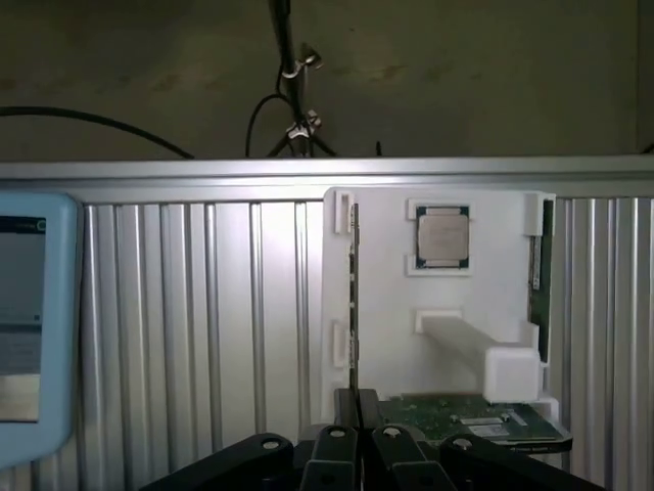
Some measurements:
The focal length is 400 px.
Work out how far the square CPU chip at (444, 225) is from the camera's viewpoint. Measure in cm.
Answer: approx. 33.3 centimeters
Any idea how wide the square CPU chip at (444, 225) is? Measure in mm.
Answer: approx. 45 millimeters
